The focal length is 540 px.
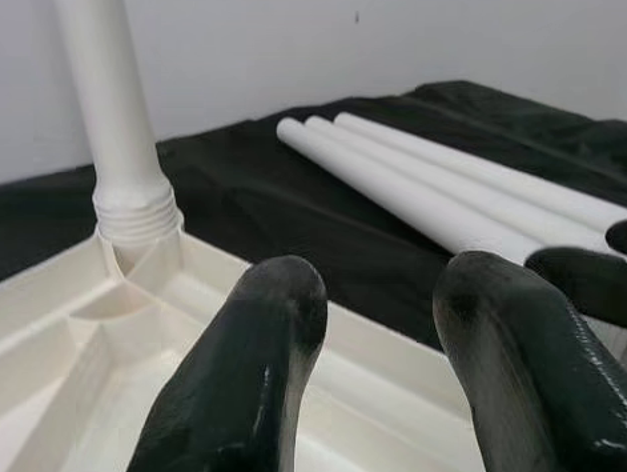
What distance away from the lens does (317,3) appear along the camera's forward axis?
0.61m

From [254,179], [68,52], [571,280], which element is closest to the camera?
[571,280]

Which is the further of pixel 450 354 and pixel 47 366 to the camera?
pixel 47 366

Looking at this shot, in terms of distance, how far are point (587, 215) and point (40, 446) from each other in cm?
34.5

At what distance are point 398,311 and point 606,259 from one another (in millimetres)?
119

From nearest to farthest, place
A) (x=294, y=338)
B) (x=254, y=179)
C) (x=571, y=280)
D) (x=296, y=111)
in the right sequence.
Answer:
(x=294, y=338) → (x=571, y=280) → (x=254, y=179) → (x=296, y=111)

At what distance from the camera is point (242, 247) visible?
14.83 inches

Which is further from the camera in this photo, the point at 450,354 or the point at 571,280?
the point at 571,280

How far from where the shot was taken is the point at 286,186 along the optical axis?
0.47 m

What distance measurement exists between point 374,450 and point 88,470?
12.4 cm

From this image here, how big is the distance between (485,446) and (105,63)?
306 millimetres

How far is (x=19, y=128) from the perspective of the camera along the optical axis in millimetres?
493

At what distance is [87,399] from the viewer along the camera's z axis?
268 millimetres

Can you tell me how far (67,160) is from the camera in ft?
1.73

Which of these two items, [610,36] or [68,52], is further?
[610,36]

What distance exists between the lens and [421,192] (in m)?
0.40

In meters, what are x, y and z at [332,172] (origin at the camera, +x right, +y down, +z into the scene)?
(0.018, -0.057, 0.486)

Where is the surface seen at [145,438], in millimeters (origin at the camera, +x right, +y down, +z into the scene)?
(-19, 23, 62)

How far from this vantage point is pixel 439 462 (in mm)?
218

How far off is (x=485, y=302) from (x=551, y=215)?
1.052 feet

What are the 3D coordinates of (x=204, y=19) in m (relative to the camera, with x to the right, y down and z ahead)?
(-0.109, -0.217, 0.546)

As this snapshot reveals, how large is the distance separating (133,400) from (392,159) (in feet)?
0.93

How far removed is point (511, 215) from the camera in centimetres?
37.1
